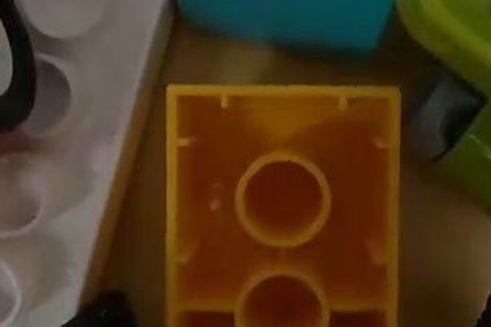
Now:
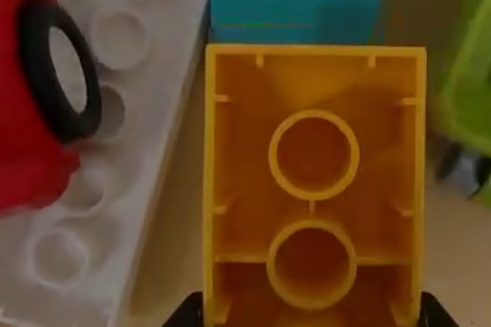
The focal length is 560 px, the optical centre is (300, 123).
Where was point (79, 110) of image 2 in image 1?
out of view
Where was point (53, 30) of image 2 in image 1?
out of view
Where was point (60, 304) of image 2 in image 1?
out of view
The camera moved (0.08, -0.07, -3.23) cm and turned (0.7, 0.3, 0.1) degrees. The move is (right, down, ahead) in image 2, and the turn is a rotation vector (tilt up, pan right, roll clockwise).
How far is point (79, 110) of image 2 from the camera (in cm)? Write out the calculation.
Match in image 1: out of view, so can't triangulate
Depth ≈ 10.8 cm
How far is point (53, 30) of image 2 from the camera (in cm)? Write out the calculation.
Match in image 1: out of view, so can't triangulate
Depth ≈ 10.7 cm
